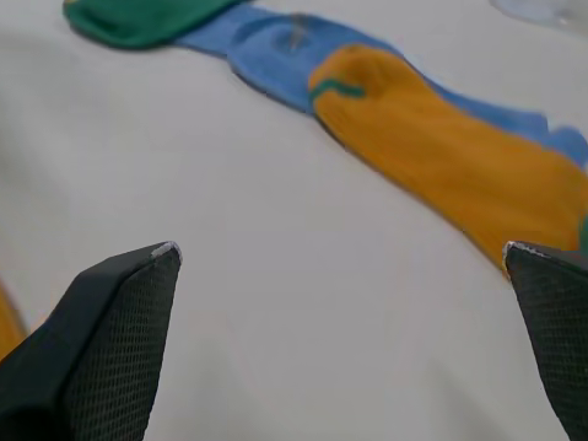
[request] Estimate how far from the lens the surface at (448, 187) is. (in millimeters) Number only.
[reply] 233
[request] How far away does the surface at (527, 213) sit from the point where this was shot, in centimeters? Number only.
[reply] 21.6
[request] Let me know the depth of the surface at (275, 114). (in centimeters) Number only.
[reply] 26.0
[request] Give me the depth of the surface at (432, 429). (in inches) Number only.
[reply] 5.9
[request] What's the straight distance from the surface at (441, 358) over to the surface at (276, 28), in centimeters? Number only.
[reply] 22.5
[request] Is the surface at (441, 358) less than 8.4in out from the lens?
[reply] Yes.
